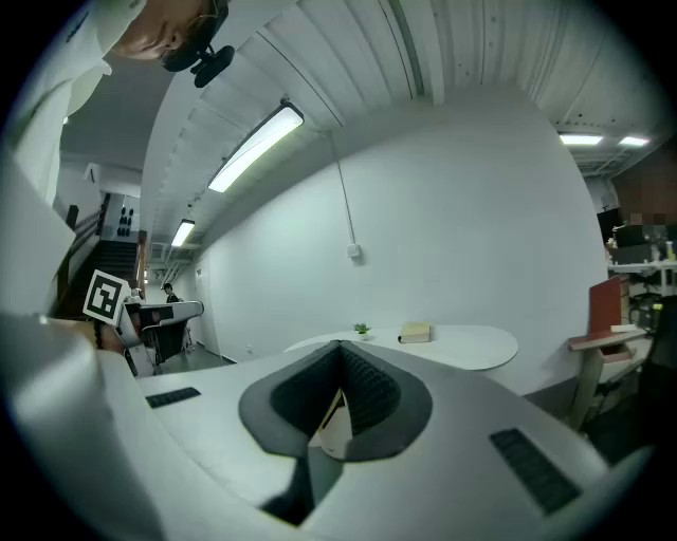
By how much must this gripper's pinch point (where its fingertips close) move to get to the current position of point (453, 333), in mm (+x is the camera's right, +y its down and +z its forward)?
(598, 306, 607)

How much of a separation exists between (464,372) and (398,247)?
1102 mm

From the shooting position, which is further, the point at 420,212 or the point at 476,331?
the point at 420,212

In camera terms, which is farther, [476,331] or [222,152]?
[222,152]

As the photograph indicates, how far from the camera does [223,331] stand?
8.053 feet

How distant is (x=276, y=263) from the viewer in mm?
1700

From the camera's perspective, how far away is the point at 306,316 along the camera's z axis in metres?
1.47

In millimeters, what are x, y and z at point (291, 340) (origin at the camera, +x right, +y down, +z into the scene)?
(-533, 792, 1562)

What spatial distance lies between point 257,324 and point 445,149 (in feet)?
8.77

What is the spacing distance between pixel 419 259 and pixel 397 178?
64.1 cm

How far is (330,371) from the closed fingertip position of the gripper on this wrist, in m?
0.02

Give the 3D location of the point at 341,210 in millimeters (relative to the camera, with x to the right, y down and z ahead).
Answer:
(-6, -471, 1324)

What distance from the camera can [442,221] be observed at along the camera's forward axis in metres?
0.95

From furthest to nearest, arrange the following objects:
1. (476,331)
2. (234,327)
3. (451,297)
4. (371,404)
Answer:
(234,327), (451,297), (476,331), (371,404)

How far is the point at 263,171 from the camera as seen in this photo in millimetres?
1853

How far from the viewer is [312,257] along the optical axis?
145.1 centimetres

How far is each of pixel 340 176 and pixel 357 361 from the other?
1.52m

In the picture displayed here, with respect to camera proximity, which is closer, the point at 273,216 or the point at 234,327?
the point at 273,216

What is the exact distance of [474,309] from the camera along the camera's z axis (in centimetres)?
82.8

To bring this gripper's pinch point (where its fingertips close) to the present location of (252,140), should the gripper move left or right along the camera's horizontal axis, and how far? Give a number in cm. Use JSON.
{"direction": "left", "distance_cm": 69.9}

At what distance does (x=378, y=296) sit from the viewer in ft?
3.76

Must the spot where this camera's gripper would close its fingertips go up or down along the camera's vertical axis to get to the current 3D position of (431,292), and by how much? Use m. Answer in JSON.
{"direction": "down", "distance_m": 0.120}

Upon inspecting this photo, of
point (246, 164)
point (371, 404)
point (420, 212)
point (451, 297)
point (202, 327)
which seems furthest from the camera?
point (202, 327)

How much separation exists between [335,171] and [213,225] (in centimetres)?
310.6

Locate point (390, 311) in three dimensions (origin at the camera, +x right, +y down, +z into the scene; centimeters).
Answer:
(35.0, 32.4, 109.5)

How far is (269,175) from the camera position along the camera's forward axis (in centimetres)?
189.2

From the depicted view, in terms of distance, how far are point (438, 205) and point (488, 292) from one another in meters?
0.66
